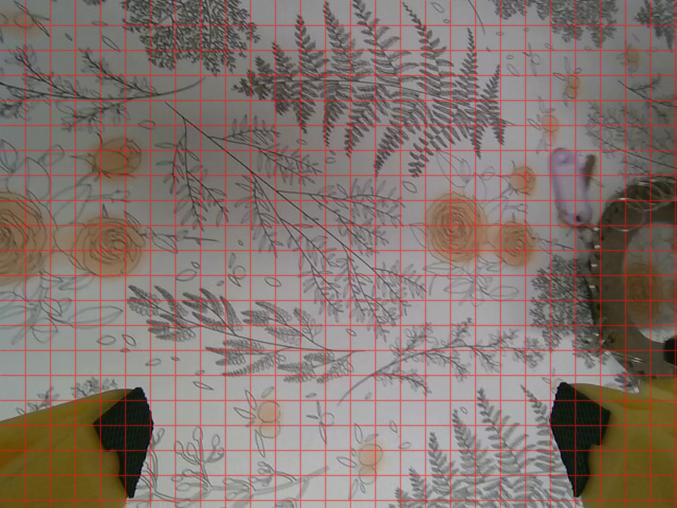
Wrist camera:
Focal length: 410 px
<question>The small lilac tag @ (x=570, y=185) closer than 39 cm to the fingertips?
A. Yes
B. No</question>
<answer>A.</answer>
